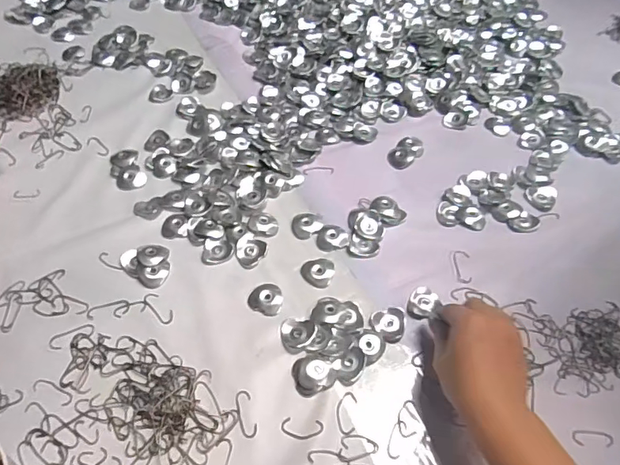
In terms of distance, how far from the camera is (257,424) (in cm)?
43.9

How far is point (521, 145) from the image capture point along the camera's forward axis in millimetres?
678

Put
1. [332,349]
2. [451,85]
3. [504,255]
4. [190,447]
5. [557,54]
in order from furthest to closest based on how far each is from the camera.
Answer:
[557,54], [451,85], [504,255], [332,349], [190,447]

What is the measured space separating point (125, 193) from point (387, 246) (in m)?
0.33

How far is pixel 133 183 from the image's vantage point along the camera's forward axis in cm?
61.0

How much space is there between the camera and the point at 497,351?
392 mm

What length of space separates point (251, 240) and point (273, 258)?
35 mm

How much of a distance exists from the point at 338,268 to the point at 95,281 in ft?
0.89

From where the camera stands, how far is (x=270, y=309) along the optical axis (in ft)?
1.67

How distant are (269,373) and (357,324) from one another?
4.09 inches

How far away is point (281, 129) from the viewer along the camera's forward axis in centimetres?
67.1

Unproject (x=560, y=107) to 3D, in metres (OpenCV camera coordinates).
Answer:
(0.359, -0.180, 0.713)

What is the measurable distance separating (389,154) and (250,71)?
269 mm

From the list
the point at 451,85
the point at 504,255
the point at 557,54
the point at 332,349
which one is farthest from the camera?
the point at 557,54

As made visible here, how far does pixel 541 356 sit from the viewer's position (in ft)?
1.62

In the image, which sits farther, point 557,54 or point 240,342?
point 557,54

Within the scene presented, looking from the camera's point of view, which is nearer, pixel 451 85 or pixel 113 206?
pixel 113 206

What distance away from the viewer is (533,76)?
0.76m

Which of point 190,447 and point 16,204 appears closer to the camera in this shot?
point 190,447

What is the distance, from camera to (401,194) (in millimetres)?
615

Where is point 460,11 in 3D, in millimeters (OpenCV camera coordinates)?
(262, -385, 856)

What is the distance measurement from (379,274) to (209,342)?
19.9 cm

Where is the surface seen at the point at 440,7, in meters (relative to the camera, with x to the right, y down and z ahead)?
(0.223, -0.386, 0.840)
